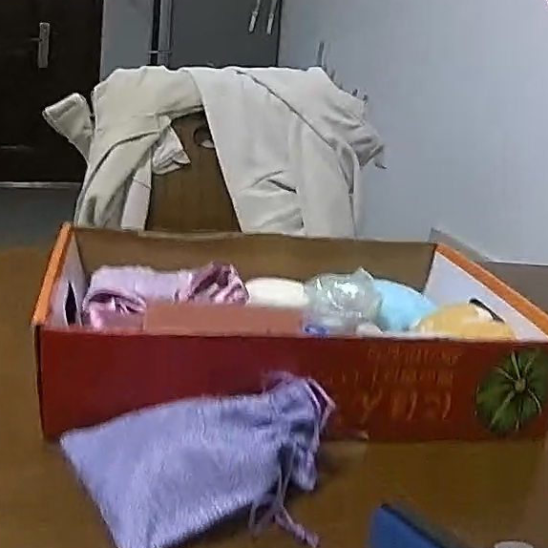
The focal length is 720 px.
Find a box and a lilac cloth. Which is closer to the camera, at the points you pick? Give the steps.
Box: pixel (391, 386), depth ≈ 39.5 cm
Lilac cloth: pixel (163, 473), depth ≈ 32.7 cm
Compare the depths: 32.7 < 39.5
Closer: lilac cloth
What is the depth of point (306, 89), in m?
1.237
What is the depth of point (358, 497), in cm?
36.0
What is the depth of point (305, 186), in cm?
124.5
